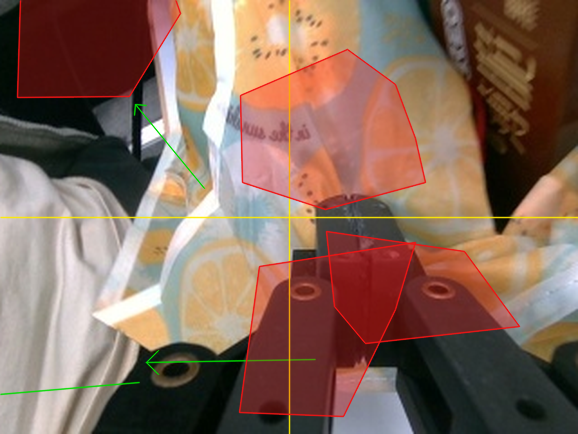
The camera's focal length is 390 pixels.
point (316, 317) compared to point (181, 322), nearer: point (316, 317)
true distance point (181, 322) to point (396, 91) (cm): 10.7
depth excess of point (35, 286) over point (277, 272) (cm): 10.9
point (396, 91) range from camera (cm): 12.5
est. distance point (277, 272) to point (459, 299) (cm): 6.6
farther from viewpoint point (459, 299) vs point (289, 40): point (289, 40)
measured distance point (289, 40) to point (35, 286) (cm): 20.0
